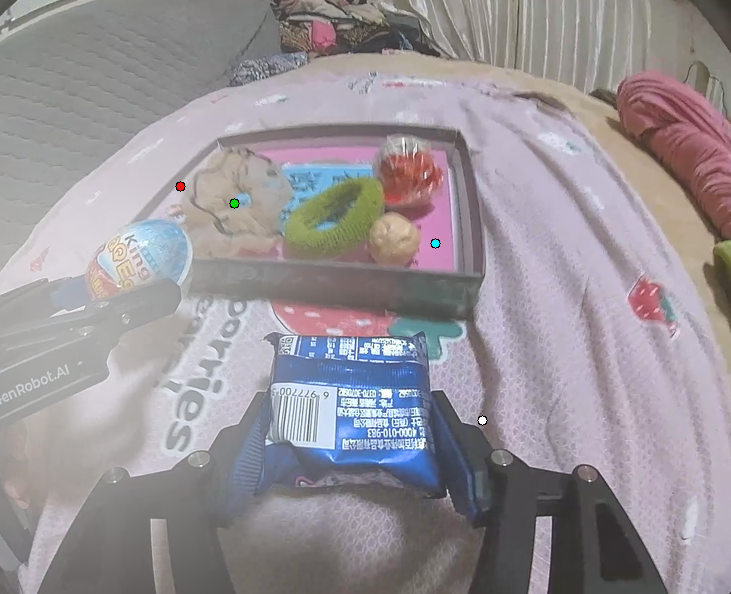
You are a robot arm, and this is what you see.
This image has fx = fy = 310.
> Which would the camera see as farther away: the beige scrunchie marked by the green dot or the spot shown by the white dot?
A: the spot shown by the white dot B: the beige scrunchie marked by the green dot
B
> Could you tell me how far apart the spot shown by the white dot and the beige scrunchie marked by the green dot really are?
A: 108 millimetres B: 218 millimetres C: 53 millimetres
B
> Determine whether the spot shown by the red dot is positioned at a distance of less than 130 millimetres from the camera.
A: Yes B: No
B
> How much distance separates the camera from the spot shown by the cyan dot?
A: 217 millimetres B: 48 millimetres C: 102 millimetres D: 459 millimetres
A
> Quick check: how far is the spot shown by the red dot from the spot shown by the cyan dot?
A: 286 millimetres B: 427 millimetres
A
